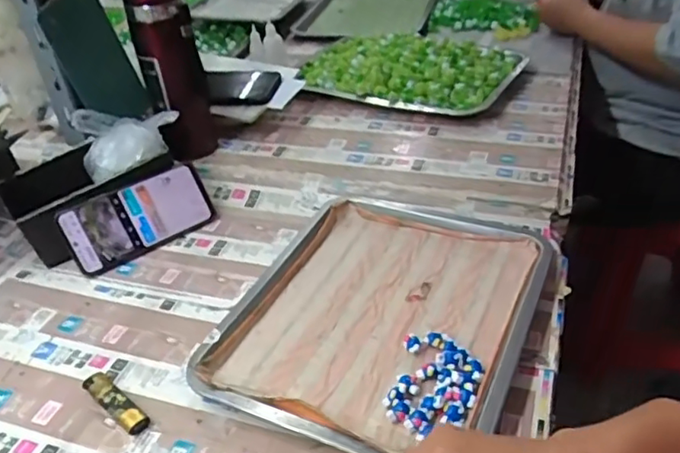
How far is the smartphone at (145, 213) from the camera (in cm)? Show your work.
Opposite edges: (69, 247), (204, 186)
Physical span across the view ≈ 17.5 cm
Span in pixels = sqrt((204 - 69)^2 + (247 - 186)^2) = 148 px
Focal length ≈ 590 px
Distance from the camera = focal length * physical span / span in pixels = 590 * 17.5 / 148 = 69.8 cm
